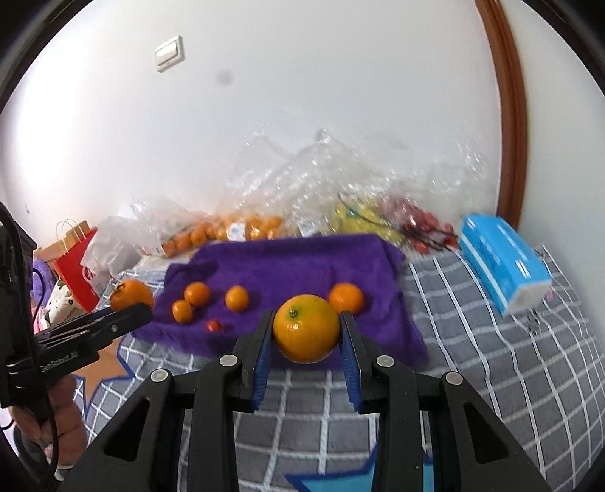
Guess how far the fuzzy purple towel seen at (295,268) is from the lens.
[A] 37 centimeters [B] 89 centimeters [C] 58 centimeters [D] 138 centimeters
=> A
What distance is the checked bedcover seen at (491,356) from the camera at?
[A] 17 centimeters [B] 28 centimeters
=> A
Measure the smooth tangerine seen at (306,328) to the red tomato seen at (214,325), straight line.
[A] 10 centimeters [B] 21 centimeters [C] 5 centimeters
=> B
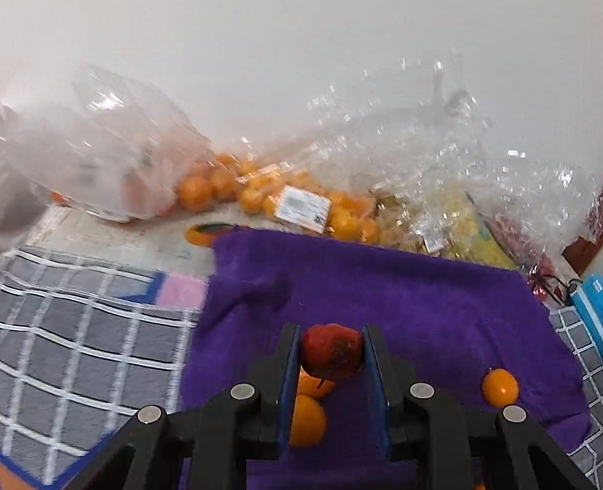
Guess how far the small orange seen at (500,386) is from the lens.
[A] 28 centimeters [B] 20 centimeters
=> B
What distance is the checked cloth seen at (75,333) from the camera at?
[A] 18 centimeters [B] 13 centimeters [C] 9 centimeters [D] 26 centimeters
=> A
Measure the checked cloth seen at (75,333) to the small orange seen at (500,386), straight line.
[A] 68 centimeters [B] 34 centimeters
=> B
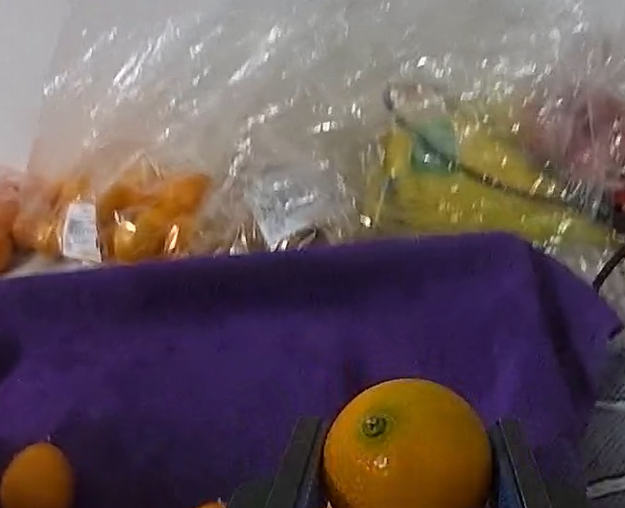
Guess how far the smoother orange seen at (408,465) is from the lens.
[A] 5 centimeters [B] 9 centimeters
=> B
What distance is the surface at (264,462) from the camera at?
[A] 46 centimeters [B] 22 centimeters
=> B
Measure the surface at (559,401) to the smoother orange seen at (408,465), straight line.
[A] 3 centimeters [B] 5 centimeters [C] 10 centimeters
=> C
